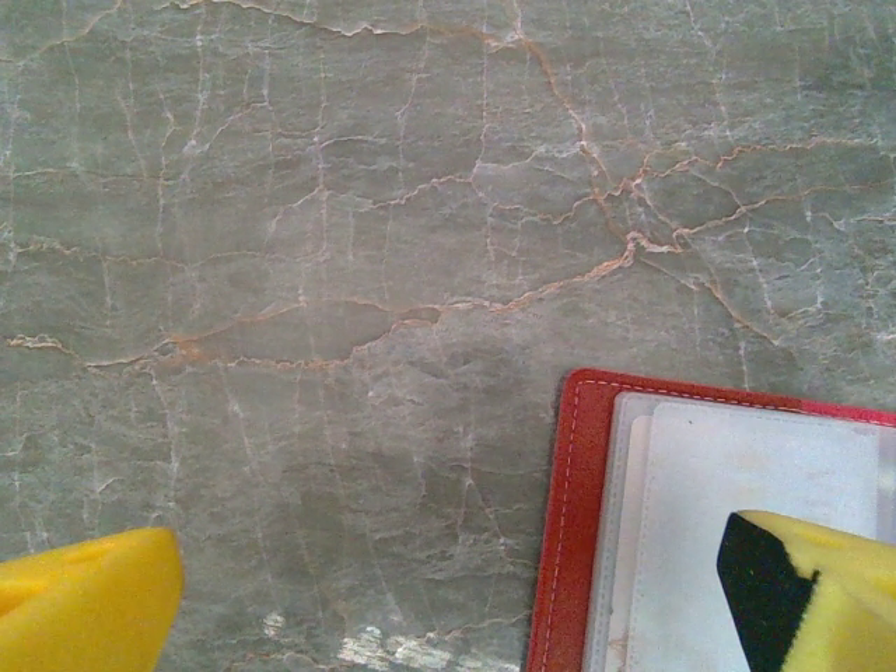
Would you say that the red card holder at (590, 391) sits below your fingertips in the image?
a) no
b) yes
a
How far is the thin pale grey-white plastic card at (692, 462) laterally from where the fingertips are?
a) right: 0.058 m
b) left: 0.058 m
a
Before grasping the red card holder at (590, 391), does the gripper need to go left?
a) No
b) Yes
a
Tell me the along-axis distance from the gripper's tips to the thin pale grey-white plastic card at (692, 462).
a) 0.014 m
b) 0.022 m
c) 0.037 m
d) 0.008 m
c
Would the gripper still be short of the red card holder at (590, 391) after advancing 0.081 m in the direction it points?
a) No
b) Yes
a
